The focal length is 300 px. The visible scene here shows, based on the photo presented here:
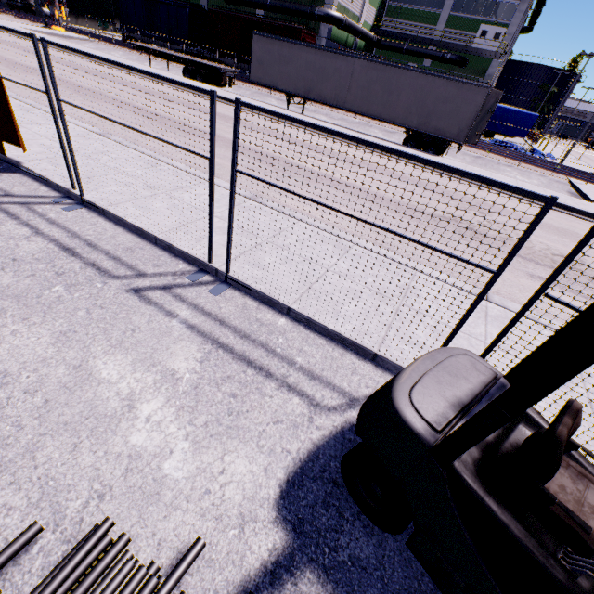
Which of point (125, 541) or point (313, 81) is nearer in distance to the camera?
point (125, 541)

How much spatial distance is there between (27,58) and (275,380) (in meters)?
25.1

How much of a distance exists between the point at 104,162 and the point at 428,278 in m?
7.21

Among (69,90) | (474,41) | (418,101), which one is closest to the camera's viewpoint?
(69,90)

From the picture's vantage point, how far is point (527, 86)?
216 feet

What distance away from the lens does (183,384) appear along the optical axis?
9.66ft

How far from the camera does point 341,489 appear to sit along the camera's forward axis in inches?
97.7

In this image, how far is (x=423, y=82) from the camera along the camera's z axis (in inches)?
639

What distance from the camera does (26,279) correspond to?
362cm

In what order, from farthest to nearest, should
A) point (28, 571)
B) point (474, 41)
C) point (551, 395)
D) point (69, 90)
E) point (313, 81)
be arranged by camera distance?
point (474, 41) → point (313, 81) → point (69, 90) → point (551, 395) → point (28, 571)

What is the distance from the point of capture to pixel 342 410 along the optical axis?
3066 millimetres

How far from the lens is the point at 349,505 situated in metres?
2.40

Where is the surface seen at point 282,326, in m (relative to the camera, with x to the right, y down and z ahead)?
(-0.19, 0.38, 3.86)

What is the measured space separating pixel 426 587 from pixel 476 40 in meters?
52.7

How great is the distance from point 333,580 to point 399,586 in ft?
1.56

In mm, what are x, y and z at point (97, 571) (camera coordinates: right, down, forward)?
(-1208, 1664, 1802)

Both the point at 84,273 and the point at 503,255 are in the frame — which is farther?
the point at 503,255

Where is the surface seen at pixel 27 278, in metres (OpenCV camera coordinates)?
(-3.30, -0.22, 3.64)

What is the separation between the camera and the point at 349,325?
3.91m

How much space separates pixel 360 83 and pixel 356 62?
41.1 inches

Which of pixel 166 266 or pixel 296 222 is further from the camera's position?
pixel 296 222

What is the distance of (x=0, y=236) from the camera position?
416 cm

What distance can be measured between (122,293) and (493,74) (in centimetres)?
5107
